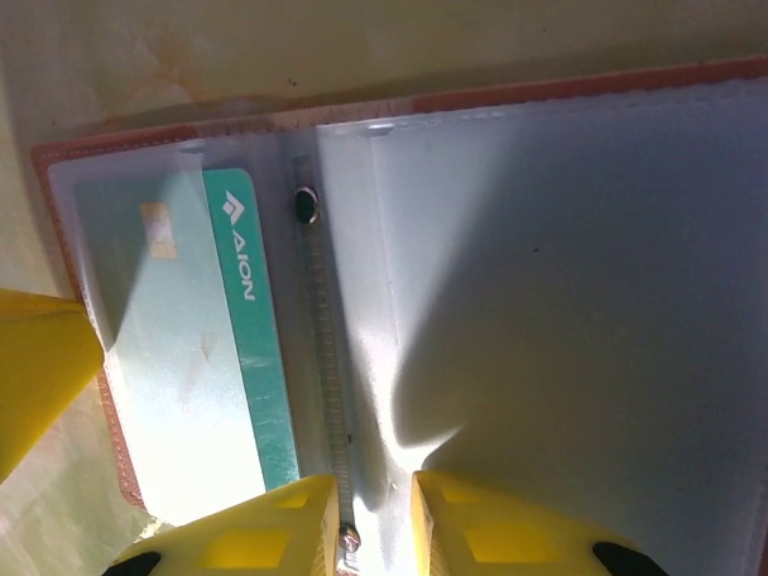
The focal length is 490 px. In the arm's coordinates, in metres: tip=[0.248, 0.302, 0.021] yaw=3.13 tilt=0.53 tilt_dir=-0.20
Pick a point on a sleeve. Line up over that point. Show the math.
Sleeve: at (528, 316)
Where the gripper would land: (395, 473)
Gap right in the image ≈ 0.024 m
Gap up in the image ≈ 0.038 m
Image right, in the arm's axes = (cos(yaw), sin(yaw)) = (cos(3.13), sin(3.13)) = (-1.000, 0.012)
Image up, in the arm's axes = (-sin(yaw), cos(yaw)) = (-0.012, -1.000)
Move = gap right × image right + gap up × image up = 0.024 × (-1.000, 0.012) + 0.038 × (-0.012, -1.000) = (-0.024, -0.038) m
Goal = tip + move = (0.248, 0.302) + (-0.024, -0.038) = (0.224, 0.264) m
Distance to move = √((-0.024)² + (-0.038)²) = 0.045 m
Already lined up (within 0.02 m)? 0.045 ≥ 0.02, so no
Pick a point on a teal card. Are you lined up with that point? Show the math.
Teal card: at (200, 366)
Where the gripper would land: (395, 473)
Gap right in the image ≈ -0.045 m
Gap up in the image ≈ 0.016 m
Image right, in the arm's axes = (cos(yaw), sin(yaw)) = (cos(3.13), sin(3.13)) = (-1.000, 0.012)
Image up, in the arm's axes = (-sin(yaw), cos(yaw)) = (-0.012, -1.000)
Move = gap right × image right + gap up × image up = -0.045 × (-1.000, 0.012) + 0.016 × (-0.012, -1.000) = (0.045, -0.017) m
Goal = tip + move = (0.248, 0.302) + (0.045, -0.017) = (0.293, 0.285) m
Distance to move = √(0.045² + (-0.017)²) = 0.048 m
Lined up (within 0.02 m)? 0.048 ≥ 0.02, so no
